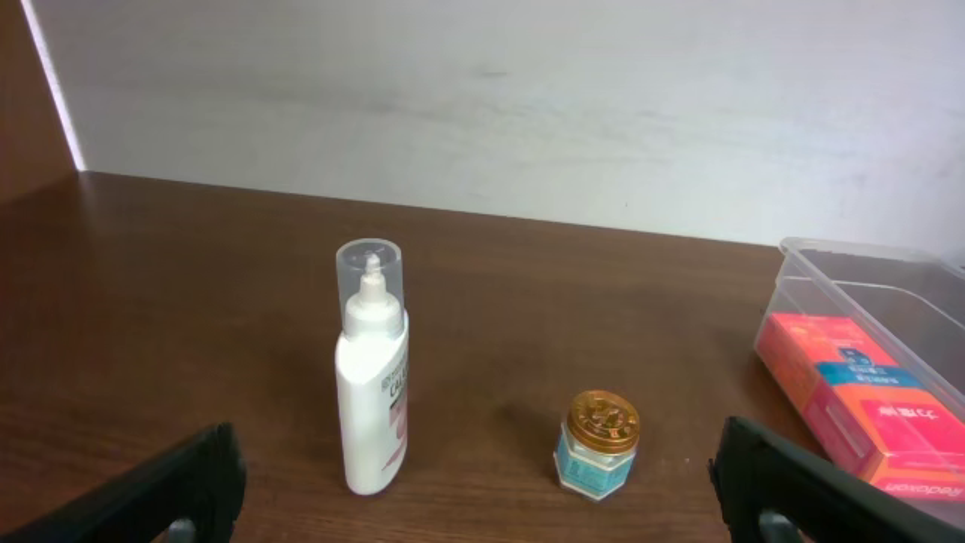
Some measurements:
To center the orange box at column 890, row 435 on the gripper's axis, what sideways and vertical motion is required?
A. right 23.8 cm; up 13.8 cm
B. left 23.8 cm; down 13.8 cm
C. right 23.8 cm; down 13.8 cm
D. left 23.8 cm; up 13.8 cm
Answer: C
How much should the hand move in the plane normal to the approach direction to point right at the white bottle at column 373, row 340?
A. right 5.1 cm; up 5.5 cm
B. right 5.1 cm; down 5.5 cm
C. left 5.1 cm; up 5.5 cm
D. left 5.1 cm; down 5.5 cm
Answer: D
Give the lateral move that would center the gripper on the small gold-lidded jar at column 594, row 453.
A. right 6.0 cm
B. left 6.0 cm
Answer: A
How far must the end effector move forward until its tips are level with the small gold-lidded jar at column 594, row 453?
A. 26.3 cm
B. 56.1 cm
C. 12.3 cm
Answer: C
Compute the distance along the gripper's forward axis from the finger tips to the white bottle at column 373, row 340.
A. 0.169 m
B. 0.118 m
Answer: B
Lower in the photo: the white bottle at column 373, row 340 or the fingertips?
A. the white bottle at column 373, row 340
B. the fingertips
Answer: B
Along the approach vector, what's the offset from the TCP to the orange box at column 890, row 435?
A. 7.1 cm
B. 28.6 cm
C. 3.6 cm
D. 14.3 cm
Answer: D
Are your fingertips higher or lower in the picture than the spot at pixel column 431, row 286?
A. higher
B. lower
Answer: B
